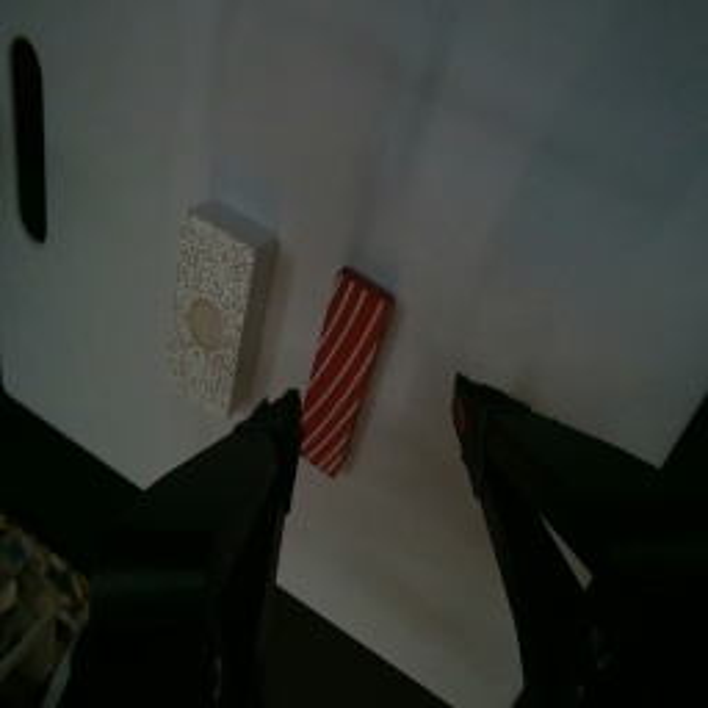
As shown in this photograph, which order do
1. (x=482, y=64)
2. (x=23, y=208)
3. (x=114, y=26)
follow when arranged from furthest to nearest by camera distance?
(x=23, y=208)
(x=114, y=26)
(x=482, y=64)

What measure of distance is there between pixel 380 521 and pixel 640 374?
13.0cm

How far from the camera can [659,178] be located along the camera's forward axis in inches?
6.04

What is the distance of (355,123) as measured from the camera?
0.182 metres

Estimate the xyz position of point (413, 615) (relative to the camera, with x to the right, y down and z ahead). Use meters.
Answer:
(0.031, 0.109, 0.238)

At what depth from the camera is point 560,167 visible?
0.162 metres

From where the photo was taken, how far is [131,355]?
0.254 metres

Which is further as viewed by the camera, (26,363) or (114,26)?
(26,363)

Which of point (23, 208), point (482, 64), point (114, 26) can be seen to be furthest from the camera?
point (23, 208)

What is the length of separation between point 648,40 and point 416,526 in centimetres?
17.9

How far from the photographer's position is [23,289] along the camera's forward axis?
0.269m

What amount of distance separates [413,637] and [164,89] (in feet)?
0.817

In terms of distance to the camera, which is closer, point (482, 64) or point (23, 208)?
point (482, 64)

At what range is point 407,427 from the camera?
210 millimetres

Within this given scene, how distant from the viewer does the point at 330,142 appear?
18.7 centimetres

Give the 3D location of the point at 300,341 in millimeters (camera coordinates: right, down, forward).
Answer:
(-28, -4, 216)

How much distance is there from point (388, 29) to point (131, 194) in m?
0.146

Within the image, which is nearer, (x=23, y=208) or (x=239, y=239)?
(x=239, y=239)

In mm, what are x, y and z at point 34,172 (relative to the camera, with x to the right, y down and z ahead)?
(-183, -76, 244)

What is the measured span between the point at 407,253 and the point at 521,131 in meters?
0.056

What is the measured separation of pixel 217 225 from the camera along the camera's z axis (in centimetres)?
19.4

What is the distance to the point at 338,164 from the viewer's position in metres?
0.188
